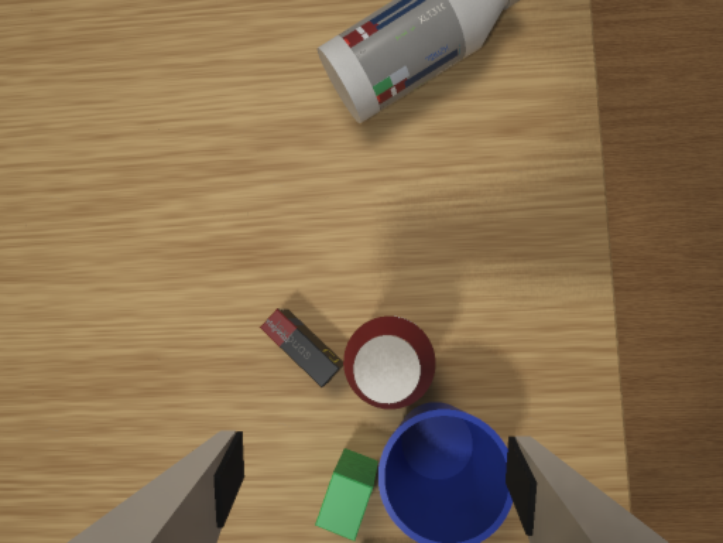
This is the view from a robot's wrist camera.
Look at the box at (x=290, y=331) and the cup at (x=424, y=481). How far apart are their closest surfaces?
Around 2.0in.
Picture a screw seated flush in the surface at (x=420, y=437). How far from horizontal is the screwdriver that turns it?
Around 90 degrees.
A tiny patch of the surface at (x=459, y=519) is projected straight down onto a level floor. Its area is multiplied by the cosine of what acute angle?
Around 84 degrees.
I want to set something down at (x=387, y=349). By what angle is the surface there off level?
Around 0 degrees.
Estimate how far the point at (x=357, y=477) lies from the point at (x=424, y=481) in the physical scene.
Around 2.2in.
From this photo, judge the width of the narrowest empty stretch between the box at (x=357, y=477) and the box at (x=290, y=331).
Around 1.8in.
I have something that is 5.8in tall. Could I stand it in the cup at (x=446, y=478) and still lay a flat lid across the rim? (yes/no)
No.
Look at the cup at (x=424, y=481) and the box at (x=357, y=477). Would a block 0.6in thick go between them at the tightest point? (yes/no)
No.
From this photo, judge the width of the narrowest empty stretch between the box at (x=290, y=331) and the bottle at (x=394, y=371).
Around 0.4in.
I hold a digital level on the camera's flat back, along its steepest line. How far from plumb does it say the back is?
Around 83 degrees.
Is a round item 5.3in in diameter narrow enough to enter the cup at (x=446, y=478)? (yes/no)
No.
